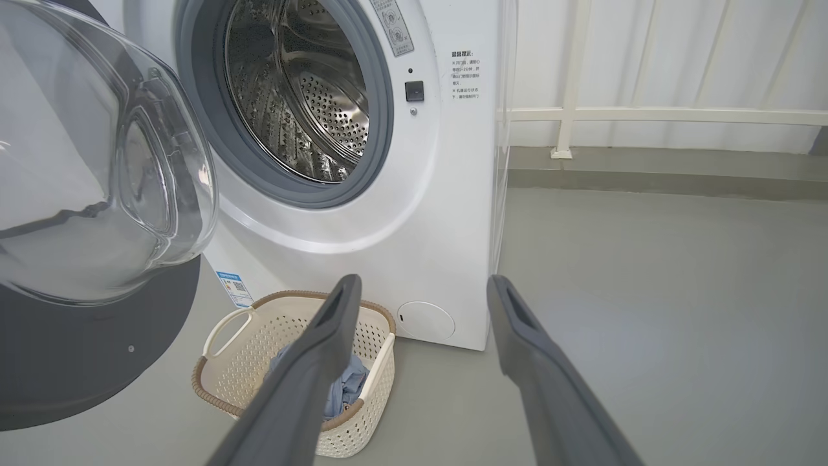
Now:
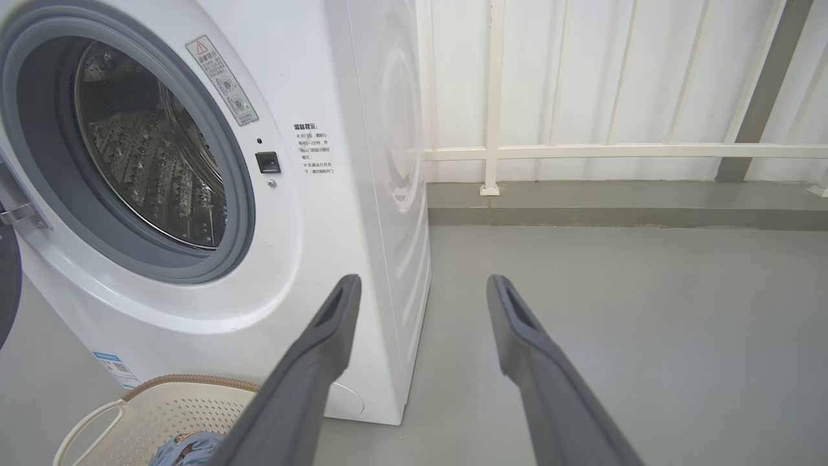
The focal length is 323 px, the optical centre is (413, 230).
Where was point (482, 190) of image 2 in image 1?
[554, 153]
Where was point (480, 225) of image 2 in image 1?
[550, 188]
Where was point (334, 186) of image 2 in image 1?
[476, 111]
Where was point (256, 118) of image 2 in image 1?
[412, 48]
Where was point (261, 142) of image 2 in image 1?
[411, 72]
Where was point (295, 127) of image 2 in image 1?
[452, 54]
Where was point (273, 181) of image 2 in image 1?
[415, 109]
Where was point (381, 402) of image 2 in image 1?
[472, 325]
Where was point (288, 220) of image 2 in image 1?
[421, 147]
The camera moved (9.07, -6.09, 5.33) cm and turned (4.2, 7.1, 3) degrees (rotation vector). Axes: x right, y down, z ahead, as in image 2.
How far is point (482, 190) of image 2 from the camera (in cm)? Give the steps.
Match in image 1: (554, 153)
Lens distortion: small
Corrected for the turn = (554, 153) rotated by (-4.2, -7.1, -3) degrees = (504, 175)
Disparity in x = 504 - 482 = 22 px
Pixels from centre = 504 - 413 = 91 px
Depth = (focal length · move right - pixels from centre · move ahead) / disparity = (323 · 9.07 - 91 · 5.33) / 22 = (2929.61 - 485.03) / 22 = 2444.58 / 22 = 111.1 cm
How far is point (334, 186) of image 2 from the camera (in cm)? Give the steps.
Match in image 1: (476, 111)
Lens distortion: small
Corrected for the turn = (476, 111) rotated by (-4.2, -7.1, -3) degrees = (429, 137)
Disparity in x = 429 - 334 = 95 px
Pixels from centre = 429 - 413 = 16 px
Depth = (focal length · move right - pixels from centre · move ahead) / disparity = (323 · 9.07 - 16 · 5.33) / 95 = (2929.61 - 85.28) / 95 = 2844.33 / 95 = 29.9 cm
